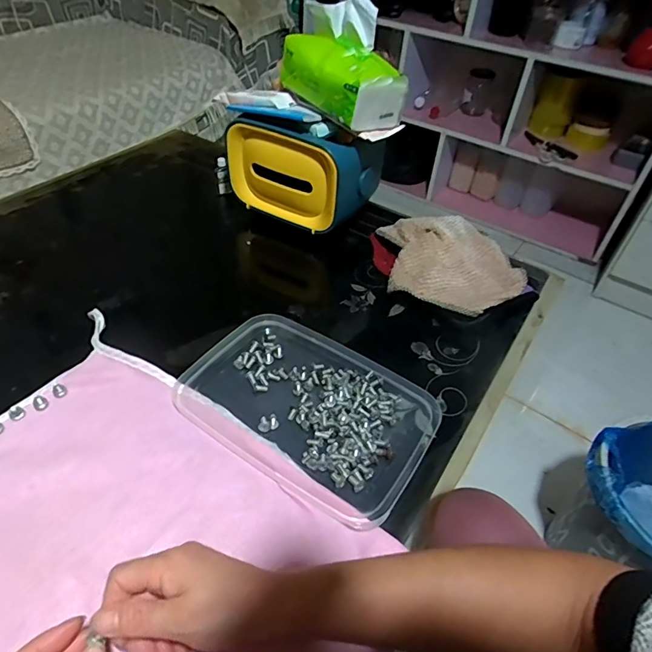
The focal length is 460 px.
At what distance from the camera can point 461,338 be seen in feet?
1.840

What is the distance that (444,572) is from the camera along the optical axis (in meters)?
0.306

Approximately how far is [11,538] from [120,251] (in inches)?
14.91

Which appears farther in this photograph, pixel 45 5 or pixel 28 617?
pixel 45 5

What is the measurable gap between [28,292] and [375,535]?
19.59 inches

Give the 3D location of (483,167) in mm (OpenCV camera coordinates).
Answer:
(722, -725, 2106)

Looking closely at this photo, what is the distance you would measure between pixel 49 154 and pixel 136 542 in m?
1.200

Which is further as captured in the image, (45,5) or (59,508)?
(45,5)

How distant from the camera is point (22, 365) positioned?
1.576ft

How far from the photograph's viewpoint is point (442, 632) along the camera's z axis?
0.980 ft

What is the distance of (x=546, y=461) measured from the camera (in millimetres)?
1105

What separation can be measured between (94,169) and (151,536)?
2.203 feet

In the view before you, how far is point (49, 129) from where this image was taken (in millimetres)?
1196

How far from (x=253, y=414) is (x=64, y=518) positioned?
174 millimetres

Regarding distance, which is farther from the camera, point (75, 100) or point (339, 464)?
point (75, 100)

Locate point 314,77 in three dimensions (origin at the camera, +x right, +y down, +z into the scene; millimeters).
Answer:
(-14, -311, 575)

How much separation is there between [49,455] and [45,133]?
3.611 ft

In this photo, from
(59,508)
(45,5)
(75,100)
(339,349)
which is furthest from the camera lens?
(45,5)

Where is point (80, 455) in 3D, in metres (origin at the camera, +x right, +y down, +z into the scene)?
(-0.216, 0.114, 0.406)

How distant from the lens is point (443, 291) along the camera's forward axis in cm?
56.8

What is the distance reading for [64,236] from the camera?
2.130 feet

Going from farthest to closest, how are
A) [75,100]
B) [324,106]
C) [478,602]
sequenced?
[75,100] > [324,106] > [478,602]

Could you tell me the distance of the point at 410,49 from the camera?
240.1 cm
